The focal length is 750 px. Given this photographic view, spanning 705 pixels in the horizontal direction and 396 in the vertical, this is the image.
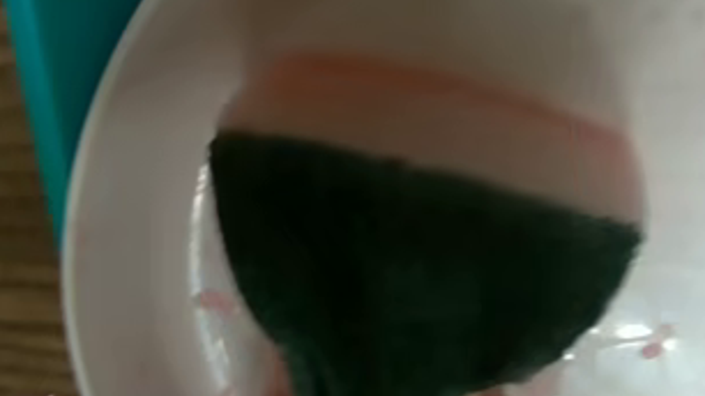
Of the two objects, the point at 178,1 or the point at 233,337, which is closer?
the point at 178,1

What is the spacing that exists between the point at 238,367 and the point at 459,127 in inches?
2.23

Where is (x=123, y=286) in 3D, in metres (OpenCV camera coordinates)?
(-0.035, 0.014, 0.121)

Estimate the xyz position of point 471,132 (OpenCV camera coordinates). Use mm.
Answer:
(18, -10, 110)

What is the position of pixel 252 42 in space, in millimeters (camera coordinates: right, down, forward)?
(-14, -23, 112)

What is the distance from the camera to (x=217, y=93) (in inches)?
4.24

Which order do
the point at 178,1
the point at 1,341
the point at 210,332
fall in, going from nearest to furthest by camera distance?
the point at 178,1 < the point at 210,332 < the point at 1,341

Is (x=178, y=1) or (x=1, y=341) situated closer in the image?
(x=178, y=1)

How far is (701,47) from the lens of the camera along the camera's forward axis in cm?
10.5

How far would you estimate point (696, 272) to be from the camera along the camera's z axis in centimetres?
12.0

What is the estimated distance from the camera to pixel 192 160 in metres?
0.112

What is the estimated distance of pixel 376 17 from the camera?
4.37 inches

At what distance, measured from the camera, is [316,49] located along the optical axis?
11.3 cm

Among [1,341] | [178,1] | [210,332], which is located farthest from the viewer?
[1,341]

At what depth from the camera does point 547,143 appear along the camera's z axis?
0.112m

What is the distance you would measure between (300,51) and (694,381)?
0.294 feet

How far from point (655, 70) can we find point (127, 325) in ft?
0.300

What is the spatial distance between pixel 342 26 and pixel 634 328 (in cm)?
7.1

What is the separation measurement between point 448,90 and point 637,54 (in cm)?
2.9

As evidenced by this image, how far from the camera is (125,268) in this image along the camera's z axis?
11.9 cm

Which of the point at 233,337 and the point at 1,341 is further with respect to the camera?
the point at 1,341

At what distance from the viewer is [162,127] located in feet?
0.359

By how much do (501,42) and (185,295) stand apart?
6.4cm
